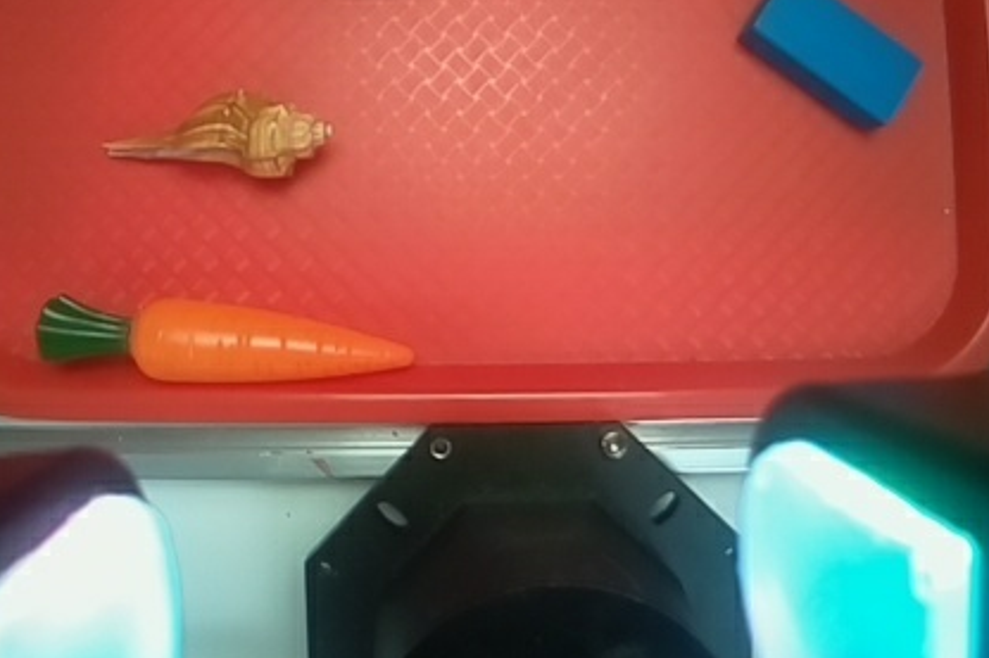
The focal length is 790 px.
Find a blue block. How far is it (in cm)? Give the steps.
Location: (830, 48)
Edges: (764, 2), (904, 101)
Size in the image = sqrt((904 - 764)**2 + (101 - 2)**2) = 171 px
Physical size ~ 6.4 cm
Depth = focal length * physical size / size in the image = 790 * 6.4 / 171 = 29.6 cm
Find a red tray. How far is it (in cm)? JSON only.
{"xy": [531, 217], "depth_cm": 28.8}
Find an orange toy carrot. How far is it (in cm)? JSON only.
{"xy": [257, 343], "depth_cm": 26.5}
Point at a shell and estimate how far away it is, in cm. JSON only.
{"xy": [234, 141], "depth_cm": 25.7}
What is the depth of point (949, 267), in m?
0.29
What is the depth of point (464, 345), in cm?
28.5
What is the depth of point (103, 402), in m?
0.27
